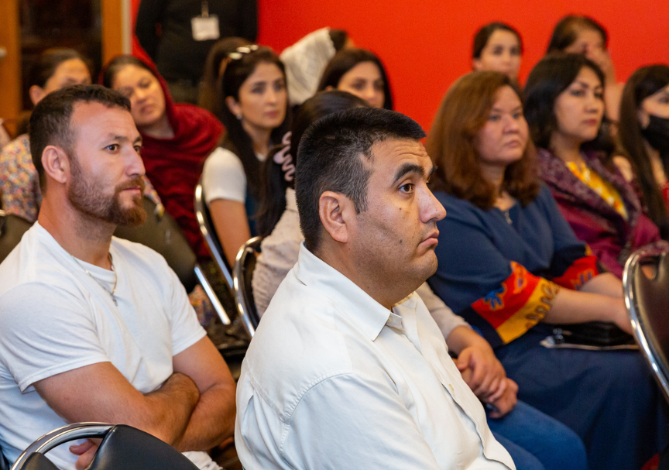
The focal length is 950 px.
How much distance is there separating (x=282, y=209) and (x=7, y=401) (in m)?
1.06

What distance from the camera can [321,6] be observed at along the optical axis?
578 cm

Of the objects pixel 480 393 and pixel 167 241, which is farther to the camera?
pixel 167 241

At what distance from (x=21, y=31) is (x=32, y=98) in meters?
3.12

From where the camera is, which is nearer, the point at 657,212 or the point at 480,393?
the point at 480,393

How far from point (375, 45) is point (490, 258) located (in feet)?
11.0

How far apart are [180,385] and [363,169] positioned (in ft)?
2.34

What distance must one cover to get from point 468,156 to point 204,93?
1.72 meters

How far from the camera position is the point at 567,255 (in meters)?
2.79

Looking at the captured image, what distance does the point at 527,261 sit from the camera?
262 cm

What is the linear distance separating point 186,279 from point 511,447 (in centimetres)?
132

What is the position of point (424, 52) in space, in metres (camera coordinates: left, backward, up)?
(-0.51, -5.42, 1.04)

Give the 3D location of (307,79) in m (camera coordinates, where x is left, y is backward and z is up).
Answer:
(0.13, -4.64, 0.76)

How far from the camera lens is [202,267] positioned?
325cm

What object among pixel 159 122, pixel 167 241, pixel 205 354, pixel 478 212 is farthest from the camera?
pixel 159 122

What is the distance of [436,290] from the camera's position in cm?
249

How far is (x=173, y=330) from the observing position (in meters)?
2.04

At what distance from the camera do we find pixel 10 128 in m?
5.74

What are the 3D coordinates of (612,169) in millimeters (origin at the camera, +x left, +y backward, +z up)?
(-966, -3316, 229)

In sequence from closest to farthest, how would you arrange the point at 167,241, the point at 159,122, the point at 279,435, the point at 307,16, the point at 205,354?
the point at 279,435 < the point at 205,354 < the point at 167,241 < the point at 159,122 < the point at 307,16

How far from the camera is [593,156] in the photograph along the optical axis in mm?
3317

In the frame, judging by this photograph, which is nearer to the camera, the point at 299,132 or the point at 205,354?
the point at 205,354

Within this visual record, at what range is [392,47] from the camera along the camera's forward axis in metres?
5.52
